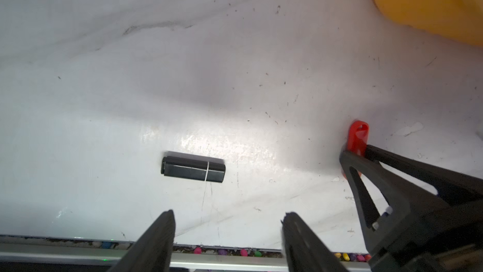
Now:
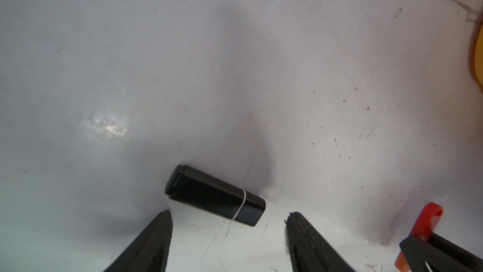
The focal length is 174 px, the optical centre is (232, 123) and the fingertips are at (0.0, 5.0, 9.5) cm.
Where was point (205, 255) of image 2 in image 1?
[202, 205]
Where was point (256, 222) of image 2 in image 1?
[222, 180]
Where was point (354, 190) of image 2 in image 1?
[303, 143]
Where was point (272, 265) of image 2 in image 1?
[254, 206]
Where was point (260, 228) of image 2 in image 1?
[233, 183]
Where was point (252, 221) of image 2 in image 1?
[219, 180]
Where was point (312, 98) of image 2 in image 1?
[234, 92]
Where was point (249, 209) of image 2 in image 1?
[214, 173]
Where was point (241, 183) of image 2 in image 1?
[207, 157]
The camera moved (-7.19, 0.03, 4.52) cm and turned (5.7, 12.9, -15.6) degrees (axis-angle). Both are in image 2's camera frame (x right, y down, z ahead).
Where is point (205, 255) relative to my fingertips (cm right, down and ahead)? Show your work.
Same point in image 1: (202, 205)
Lens distortion: small
With the camera's turn undone = (202, 205) rotated by (-5.7, -12.9, 15.6) degrees = (129, 217)
Disparity in x = 129 - 205 = -76 px
Pixels from centre = 129 - 232 = -103 px
Depth = (focal length * move right - pixels from centre * move ahead) / disparity = (174 * (-7.19) - (-103) * 4.52) / (-76) = (-1251.06 - (-465.56)) / (-76) = -785.5 / (-76) = 10.3 cm
Right of the camera ≈ -1.6 cm
Down from the camera ≈ 7.3 cm
From the fingertips = (right, down, depth) - fingertips = (-1.6, 7.3, 10.3) - (0.0, 5.0, 9.5) = (-1.6, 2.3, 0.8) cm
Between the fingers? no
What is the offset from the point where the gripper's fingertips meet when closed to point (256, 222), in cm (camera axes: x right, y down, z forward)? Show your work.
Same point in image 1: (222, 180)
Lens distortion: small
With the camera's turn undone = (222, 180) rotated by (-5.7, -12.9, 15.6) degrees = (162, 192)
Disparity in x = 162 - 256 = -94 px
Pixels from centre = 162 - 232 = -70 px
Depth = (focal length * move right - pixels from centre * move ahead) / disparity = (174 * (-7.19) - (-70) * 4.52) / (-94) = (-1251.06 - (-316.4)) / (-94) = -934.66 / (-94) = 9.9 cm
Right of the camera ≈ 1.3 cm
Down from the camera ≈ 5.3 cm
From the fingertips = (right, down, depth) - fingertips = (1.3, 5.3, 9.9) - (0.0, 5.0, 9.5) = (1.3, 0.3, 0.4) cm
Between the fingers? yes
